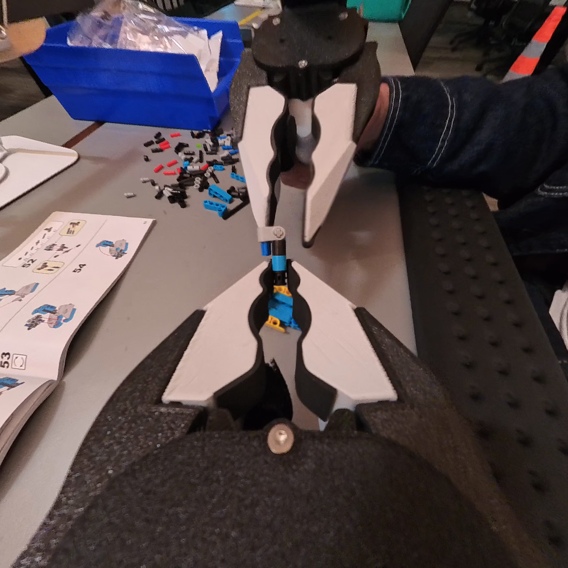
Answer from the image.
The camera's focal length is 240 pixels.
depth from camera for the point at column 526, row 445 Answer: Looks like 147 millimetres.
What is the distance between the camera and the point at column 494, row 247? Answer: It's 238 millimetres away.
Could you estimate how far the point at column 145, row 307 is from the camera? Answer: Depth: 221 millimetres.
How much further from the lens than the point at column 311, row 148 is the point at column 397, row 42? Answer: by 576 millimetres
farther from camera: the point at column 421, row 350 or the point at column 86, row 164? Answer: That's the point at column 86, row 164.
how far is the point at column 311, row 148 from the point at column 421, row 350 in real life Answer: About 184 millimetres apart.
